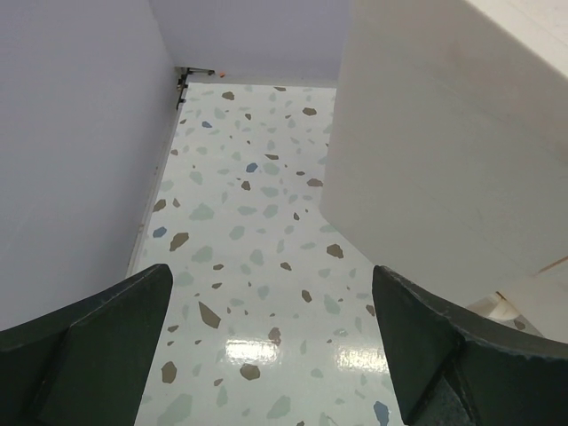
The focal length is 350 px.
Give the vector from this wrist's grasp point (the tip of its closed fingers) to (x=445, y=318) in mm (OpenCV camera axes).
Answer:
(48, 2, -61)

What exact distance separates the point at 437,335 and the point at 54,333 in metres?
0.09

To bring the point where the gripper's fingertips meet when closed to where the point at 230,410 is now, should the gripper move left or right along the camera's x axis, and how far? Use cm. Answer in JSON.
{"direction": "left", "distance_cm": 4.5}

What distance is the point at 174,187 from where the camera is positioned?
0.41 metres

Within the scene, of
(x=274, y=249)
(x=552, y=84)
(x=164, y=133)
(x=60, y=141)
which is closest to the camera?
(x=552, y=84)

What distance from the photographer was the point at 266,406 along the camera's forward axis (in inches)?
12.09

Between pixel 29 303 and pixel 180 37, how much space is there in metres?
0.39

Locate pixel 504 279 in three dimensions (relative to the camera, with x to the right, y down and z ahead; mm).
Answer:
(144, 42, 229)

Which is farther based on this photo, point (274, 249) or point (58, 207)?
point (274, 249)

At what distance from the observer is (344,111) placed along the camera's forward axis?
246 mm

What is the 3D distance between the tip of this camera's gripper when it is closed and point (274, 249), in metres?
0.23

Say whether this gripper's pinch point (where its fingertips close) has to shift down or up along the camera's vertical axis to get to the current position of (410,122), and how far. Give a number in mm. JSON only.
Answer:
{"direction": "up", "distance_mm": 80}

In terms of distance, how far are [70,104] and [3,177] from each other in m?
0.10

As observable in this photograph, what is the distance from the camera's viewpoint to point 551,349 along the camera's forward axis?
64 millimetres

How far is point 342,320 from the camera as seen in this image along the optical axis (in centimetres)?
34.1

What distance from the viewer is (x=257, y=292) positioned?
1.163ft

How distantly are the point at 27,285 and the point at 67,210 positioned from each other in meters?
0.07

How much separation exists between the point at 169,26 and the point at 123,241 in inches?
11.66

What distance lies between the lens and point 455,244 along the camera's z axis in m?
0.24

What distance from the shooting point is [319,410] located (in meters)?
0.30

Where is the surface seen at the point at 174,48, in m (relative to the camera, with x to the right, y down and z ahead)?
(-0.167, -0.243, 0.498)

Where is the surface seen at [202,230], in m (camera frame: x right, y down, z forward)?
(-0.097, 0.016, 0.388)

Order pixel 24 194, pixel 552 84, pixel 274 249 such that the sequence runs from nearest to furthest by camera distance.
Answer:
pixel 552 84 < pixel 24 194 < pixel 274 249

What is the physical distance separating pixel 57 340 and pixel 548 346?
0.333 ft

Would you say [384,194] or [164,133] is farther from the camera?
[164,133]

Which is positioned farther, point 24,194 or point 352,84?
point 24,194

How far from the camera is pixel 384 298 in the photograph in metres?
0.13
